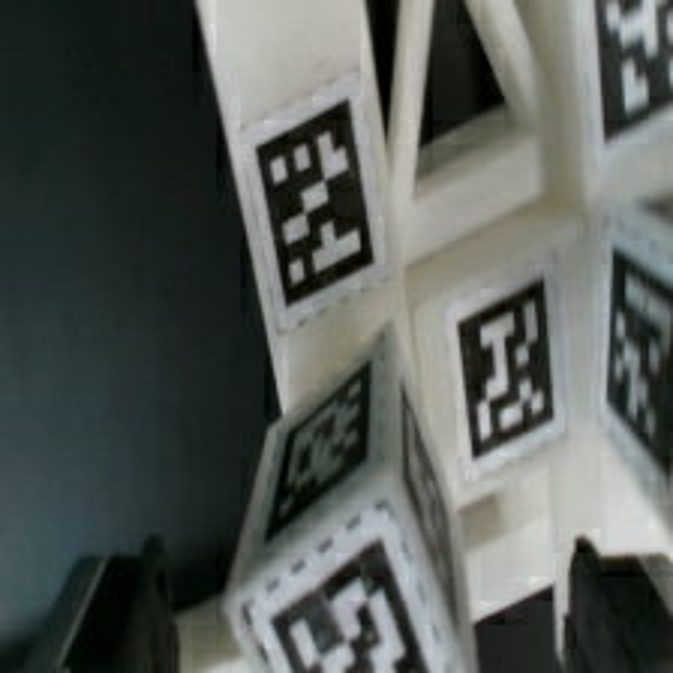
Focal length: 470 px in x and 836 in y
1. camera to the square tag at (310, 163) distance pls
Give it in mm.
Approximately 98 mm
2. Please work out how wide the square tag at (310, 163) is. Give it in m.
Approximately 0.026 m
